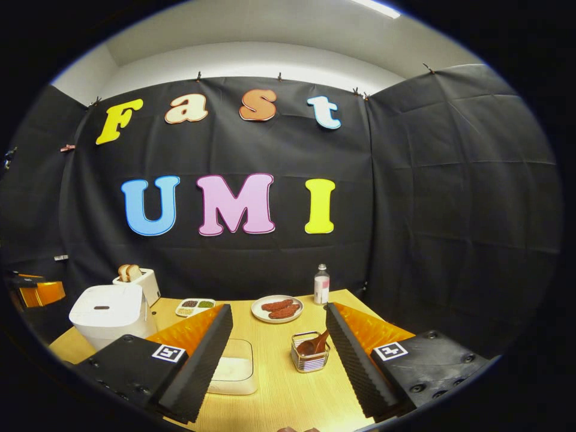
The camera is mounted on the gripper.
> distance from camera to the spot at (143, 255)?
0.725 metres
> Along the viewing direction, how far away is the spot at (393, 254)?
0.953 metres
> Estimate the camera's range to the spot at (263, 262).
0.906 metres
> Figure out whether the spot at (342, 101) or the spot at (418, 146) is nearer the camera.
the spot at (418, 146)
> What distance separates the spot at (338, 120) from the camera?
1.060 metres
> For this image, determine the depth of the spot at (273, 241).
0.923 metres
